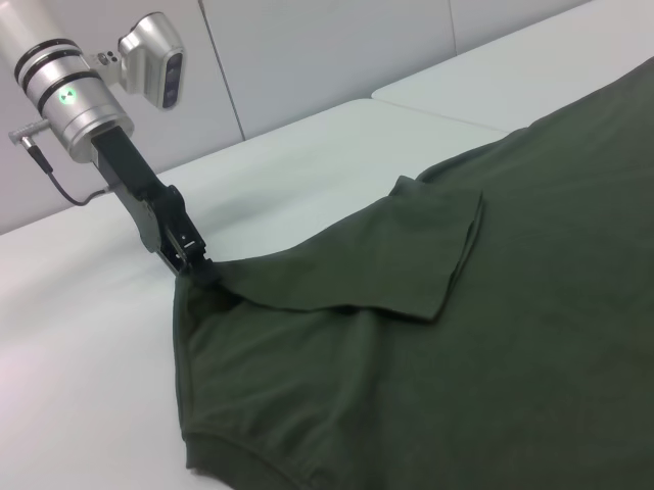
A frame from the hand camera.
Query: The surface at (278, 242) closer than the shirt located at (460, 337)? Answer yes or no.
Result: No
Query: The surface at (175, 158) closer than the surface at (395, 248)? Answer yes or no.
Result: No
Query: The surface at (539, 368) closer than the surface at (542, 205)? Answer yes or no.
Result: Yes
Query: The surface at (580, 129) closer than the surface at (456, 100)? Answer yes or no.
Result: Yes
